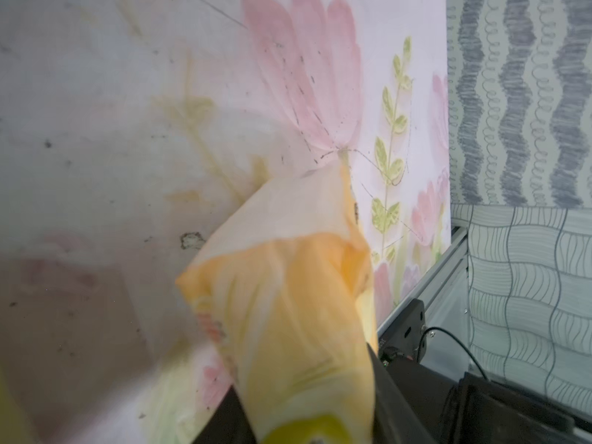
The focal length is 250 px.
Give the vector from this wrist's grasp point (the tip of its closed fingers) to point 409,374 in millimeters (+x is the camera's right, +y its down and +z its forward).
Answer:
(82, 63, 94)

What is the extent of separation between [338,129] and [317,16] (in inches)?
2.67

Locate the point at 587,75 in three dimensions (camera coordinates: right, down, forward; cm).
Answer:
(34.8, -16.4, 27.0)

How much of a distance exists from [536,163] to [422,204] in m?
0.200

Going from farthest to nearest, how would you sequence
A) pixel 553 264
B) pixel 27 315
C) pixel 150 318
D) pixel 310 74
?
1. pixel 553 264
2. pixel 310 74
3. pixel 150 318
4. pixel 27 315

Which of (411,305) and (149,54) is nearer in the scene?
(149,54)

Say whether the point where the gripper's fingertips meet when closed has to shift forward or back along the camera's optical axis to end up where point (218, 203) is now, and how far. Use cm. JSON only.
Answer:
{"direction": "forward", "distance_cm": 3.0}

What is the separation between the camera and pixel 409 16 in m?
0.236

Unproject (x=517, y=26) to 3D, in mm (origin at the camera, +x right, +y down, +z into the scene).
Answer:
(292, -241, 303)

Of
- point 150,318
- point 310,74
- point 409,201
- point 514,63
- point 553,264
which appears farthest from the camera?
point 553,264

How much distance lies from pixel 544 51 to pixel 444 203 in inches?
8.42

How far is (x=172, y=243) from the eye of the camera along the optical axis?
0.115m

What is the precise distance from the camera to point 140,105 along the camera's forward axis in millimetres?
103

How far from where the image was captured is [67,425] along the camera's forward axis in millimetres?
98

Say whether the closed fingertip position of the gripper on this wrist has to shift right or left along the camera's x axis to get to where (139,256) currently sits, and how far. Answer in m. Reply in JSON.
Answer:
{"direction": "left", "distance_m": 0.071}

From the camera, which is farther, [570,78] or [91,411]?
[570,78]

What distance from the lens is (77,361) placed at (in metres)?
0.098

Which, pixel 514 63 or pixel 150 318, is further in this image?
pixel 514 63

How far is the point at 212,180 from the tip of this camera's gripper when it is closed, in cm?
8.7

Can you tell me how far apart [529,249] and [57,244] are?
1.688 feet

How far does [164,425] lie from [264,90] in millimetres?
162

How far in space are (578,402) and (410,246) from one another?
15.78 inches

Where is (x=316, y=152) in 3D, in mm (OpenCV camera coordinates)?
(14, -45, 168)

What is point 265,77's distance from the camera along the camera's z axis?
138 millimetres

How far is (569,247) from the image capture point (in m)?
0.324

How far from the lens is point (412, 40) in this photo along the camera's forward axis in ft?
0.798

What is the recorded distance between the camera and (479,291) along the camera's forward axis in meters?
0.429
